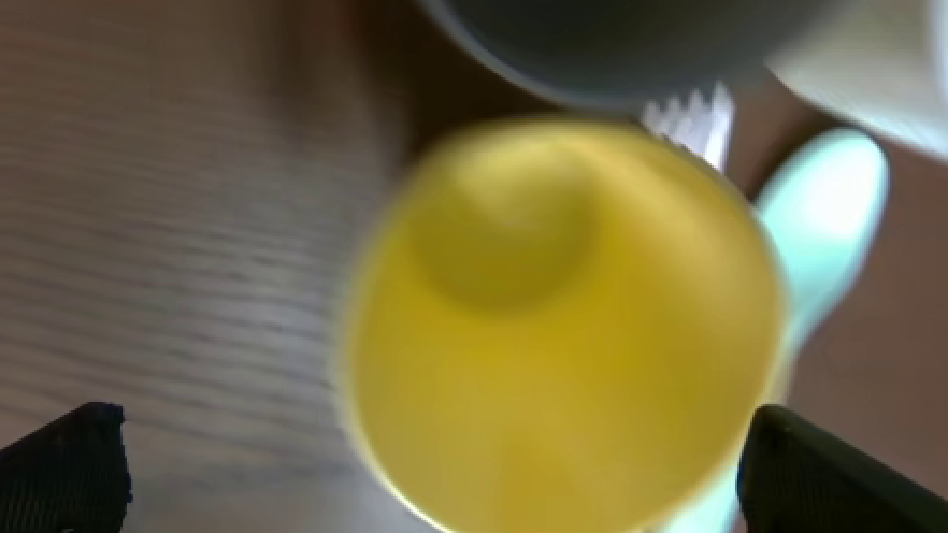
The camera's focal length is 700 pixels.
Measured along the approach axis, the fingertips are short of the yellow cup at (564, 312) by 0.09m.
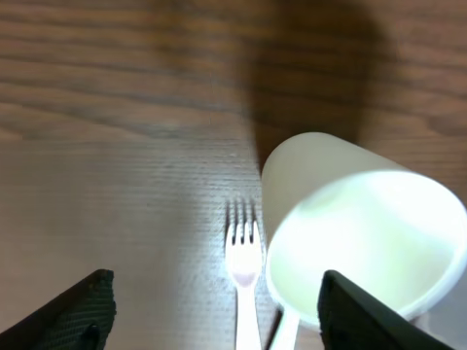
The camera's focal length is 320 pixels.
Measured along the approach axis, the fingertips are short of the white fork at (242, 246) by 0.11m.
